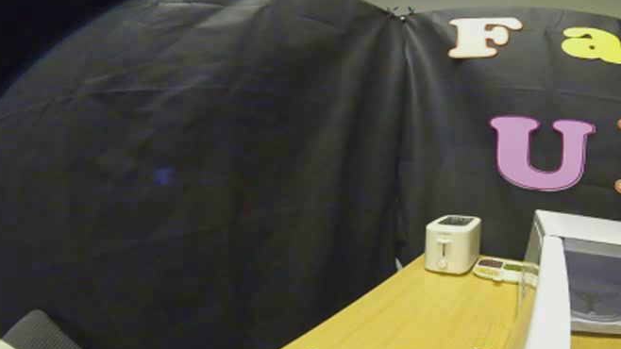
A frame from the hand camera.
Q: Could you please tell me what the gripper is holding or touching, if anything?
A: The gripper doesn't appear to be holding or touching anything in view.
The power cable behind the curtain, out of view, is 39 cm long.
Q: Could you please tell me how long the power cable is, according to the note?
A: The power cable is 39 cm long.
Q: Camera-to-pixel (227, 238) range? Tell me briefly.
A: Pixel (227, 238) is at a depth of 718mm.
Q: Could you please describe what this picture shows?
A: A light wooden table holds a cream toaster, a small divided tray and part of a white, box-like object, with a black cloth behind it that has colourful letters attached.
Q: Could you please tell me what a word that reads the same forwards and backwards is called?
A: It is called a palindrome.
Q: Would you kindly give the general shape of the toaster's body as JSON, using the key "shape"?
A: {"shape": "rounded box"}
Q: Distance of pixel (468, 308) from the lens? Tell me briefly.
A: Pixel (468, 308) lies at roughly 522mm from the camera.
